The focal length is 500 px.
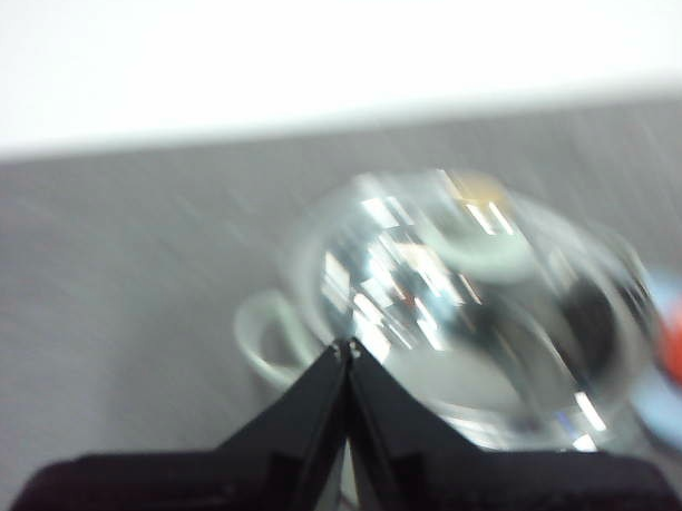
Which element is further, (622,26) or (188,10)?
(622,26)

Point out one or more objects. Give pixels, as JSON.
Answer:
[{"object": "steamer", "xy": [470, 318]}]

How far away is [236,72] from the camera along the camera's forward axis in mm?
761

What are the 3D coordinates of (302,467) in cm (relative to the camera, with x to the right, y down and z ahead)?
(-0.6, 3.1, 7.3)

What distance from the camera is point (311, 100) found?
0.820 meters

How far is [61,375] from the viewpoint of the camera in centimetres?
44.6

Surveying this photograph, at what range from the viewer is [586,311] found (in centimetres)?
36.4

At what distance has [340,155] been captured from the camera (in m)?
0.788

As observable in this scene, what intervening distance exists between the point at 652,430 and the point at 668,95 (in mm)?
849

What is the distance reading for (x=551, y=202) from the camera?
2.277 ft

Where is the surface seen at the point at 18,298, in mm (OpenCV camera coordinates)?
(-331, 45, 525)

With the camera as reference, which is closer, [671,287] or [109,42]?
[671,287]

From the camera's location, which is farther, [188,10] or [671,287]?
[188,10]

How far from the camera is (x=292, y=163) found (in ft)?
2.516

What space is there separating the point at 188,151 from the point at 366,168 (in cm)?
27.7

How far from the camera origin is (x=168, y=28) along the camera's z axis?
27.65 inches

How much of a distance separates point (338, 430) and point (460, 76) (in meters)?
0.856

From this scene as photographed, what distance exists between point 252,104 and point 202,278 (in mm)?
356
